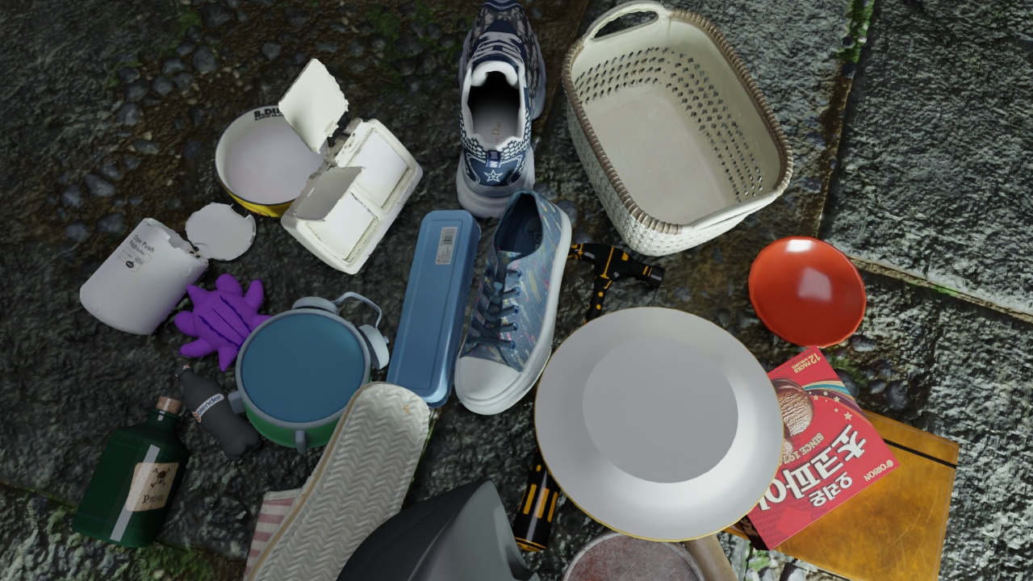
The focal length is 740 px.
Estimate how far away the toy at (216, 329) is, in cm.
73.0
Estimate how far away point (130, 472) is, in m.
0.650
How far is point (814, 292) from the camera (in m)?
0.760
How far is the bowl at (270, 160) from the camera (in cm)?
77.9
